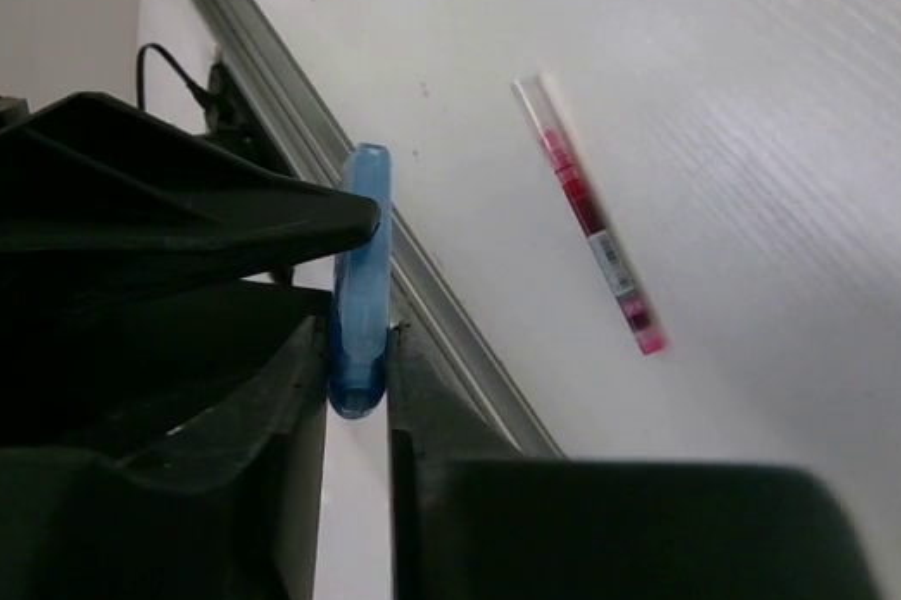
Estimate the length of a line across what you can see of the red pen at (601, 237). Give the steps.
Physical size ≈ 14.1 cm
Edge pixels: (525, 79), (656, 351)
Size in the image = √((656 − 525)² + (351 − 79)²) = 302 px
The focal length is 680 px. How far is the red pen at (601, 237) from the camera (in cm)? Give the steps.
Distance from the camera = focal length × physical size ÷ size in the image = 680 × 14.1 ÷ 302 = 31.7 cm
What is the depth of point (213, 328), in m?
0.164
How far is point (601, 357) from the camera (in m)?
0.329
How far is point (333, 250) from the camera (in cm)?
14.7
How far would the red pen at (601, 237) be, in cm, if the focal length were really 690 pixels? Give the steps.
Distance from the camera = focal length × physical size ÷ size in the image = 690 × 14.1 ÷ 302 = 32.2 cm
